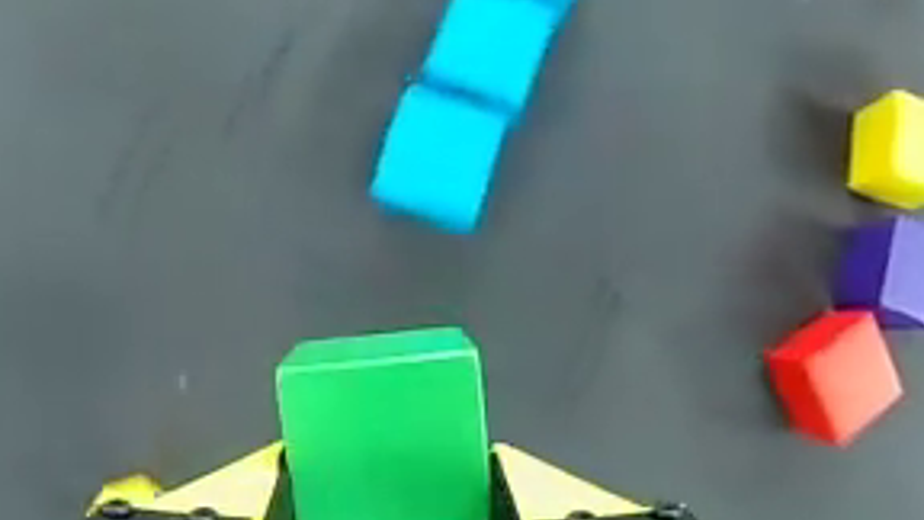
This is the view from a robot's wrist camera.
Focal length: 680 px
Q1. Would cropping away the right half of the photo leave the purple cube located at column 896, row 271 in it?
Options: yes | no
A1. no

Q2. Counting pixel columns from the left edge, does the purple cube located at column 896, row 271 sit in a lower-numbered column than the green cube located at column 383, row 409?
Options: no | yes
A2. no

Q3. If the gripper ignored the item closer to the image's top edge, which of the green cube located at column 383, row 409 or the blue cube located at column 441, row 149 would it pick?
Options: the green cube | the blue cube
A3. the green cube

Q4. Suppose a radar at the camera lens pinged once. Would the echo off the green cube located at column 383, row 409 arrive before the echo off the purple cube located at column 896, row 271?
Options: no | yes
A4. yes

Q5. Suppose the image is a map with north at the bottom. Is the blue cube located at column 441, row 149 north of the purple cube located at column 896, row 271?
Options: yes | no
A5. no

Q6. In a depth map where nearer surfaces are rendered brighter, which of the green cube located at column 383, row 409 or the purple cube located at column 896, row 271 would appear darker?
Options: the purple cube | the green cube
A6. the purple cube

